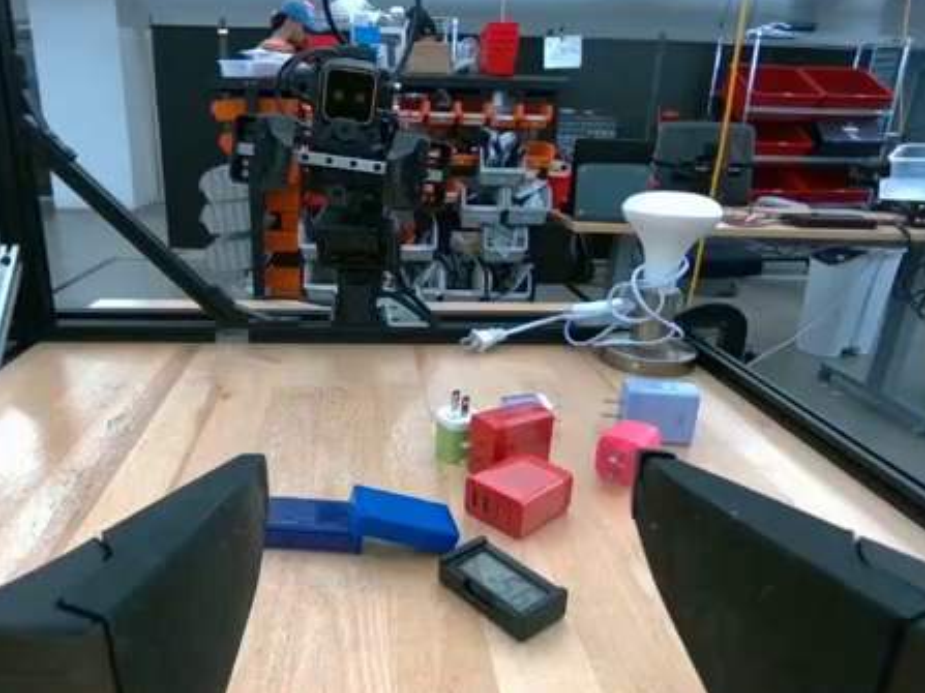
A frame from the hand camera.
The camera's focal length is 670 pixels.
Is the red block near (x=516, y=495) less broad than 3 cm?
A. No
B. Yes
=> A
what's the camera-frame offset from the red block near (x=516, y=495) to the dark blue block near (x=410, y=520) (left/right, up/down, forward/back)?
A. right by 6.5 cm / down by 1.0 cm / back by 2.3 cm
B. left by 6.5 cm / down by 1.0 cm / back by 2.3 cm
=> B
